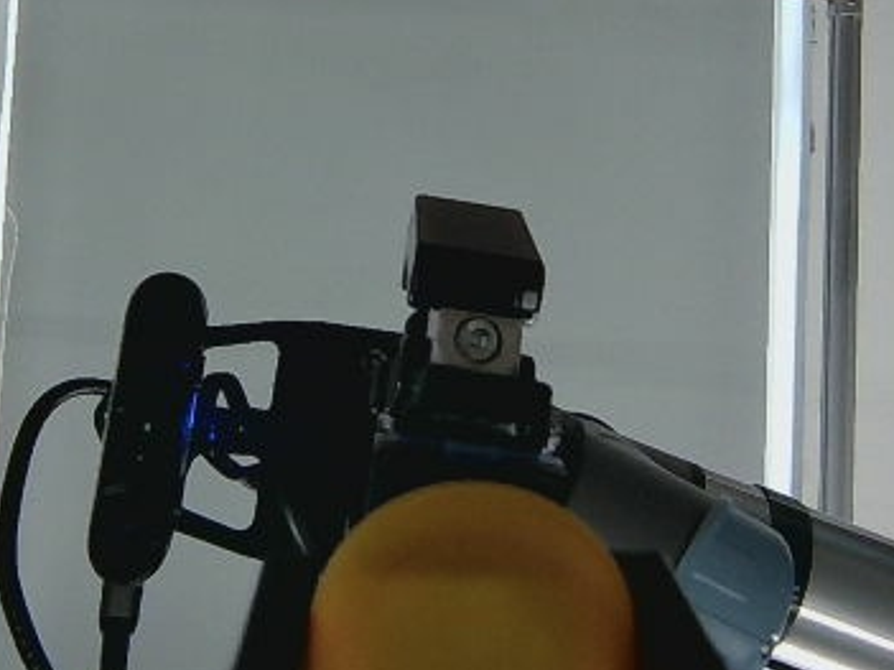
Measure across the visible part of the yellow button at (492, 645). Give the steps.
Real size ≈ 3.7 cm
Edge pixels: (312, 645), (632, 645)
Size in the image = 632 - 312 = 320 px
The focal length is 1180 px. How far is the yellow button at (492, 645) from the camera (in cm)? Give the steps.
Depth = focal length × real size / size in the image = 1180 × 3.7 / 320 = 13.6 cm
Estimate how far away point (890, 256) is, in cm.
243.8
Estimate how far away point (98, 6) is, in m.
2.470
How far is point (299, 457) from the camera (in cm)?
31.9
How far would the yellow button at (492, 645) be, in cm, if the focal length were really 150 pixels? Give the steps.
Depth = focal length × real size / size in the image = 150 × 3.7 / 320 = 1.7 cm
